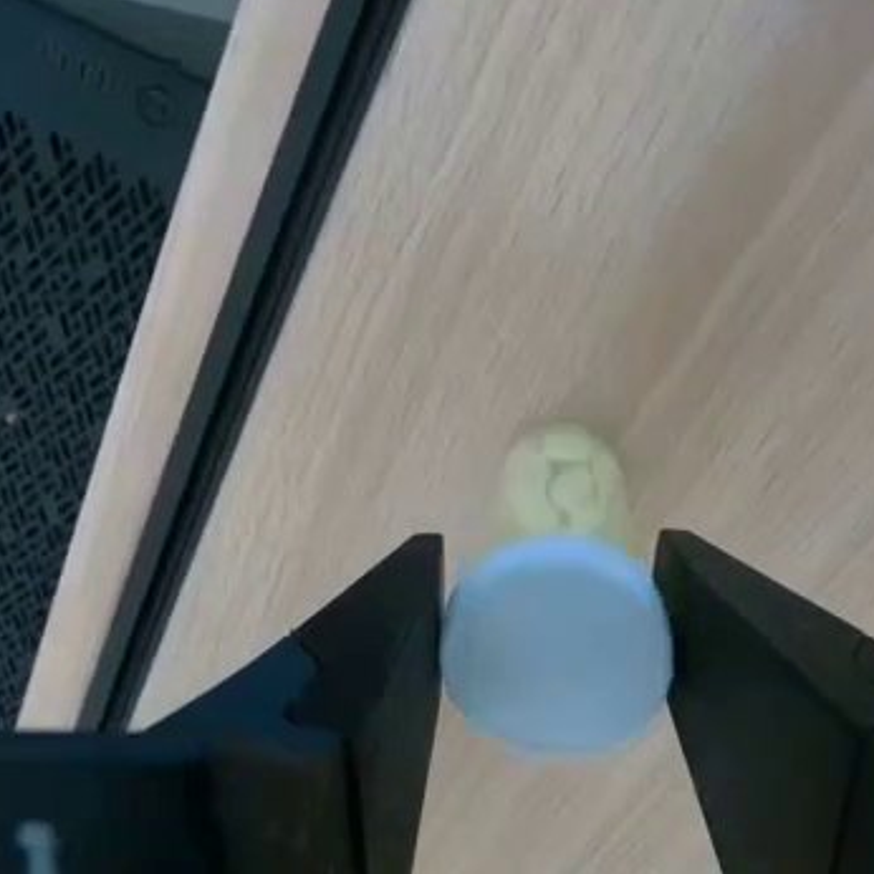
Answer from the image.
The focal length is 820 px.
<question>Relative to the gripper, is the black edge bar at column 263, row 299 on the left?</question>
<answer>Yes</answer>
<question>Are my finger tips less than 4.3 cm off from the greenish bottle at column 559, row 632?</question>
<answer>Yes</answer>
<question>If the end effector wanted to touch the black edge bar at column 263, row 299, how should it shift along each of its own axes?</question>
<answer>4.8 cm to the left; 2.6 cm up; 5.0 cm forward</answer>
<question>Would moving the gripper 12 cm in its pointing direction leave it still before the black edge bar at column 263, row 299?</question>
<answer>No</answer>
